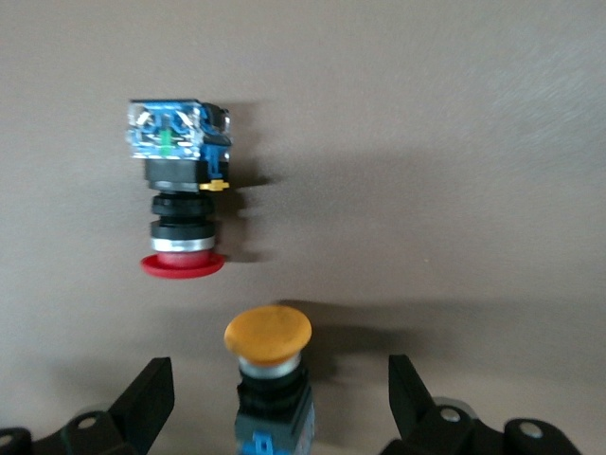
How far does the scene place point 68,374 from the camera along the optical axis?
0.798 feet

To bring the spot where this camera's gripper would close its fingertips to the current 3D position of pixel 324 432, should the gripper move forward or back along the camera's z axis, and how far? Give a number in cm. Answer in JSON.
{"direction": "forward", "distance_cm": 3.2}

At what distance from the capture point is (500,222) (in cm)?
14.9

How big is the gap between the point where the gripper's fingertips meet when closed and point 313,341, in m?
0.027

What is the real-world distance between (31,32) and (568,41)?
0.827ft

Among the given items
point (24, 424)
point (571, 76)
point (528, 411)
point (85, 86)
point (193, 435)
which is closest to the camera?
point (571, 76)

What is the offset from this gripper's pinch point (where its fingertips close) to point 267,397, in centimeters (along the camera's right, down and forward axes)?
(-0.6, 1.4, -0.3)

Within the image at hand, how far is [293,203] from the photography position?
0.569 ft

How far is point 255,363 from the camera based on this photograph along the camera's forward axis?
6.08 inches

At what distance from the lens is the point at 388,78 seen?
0.492ft

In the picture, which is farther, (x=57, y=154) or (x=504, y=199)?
(x=57, y=154)

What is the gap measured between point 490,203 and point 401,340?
0.242 feet

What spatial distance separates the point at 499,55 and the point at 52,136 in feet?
0.746

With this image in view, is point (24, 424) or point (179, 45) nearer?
point (179, 45)

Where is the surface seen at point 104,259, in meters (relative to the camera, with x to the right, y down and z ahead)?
(-0.118, 0.018, 0.214)

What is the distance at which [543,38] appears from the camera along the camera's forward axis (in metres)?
0.132

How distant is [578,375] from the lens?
15.3 centimetres

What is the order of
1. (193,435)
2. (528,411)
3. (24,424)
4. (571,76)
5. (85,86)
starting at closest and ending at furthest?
1. (571,76)
2. (528,411)
3. (85,86)
4. (193,435)
5. (24,424)

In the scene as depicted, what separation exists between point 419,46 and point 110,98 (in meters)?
0.154

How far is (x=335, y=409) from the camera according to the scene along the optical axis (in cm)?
19.1

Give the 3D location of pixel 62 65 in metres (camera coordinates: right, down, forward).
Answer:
(-0.130, -0.087, 0.194)

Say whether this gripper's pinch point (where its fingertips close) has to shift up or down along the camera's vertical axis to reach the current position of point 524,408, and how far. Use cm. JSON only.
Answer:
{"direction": "down", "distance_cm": 2.0}

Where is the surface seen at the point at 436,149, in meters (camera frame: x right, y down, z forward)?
(0.054, -0.033, 0.151)

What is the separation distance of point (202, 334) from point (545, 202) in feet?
0.586

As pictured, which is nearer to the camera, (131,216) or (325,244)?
(325,244)

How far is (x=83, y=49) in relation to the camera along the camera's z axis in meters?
0.188

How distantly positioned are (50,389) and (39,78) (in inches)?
7.97
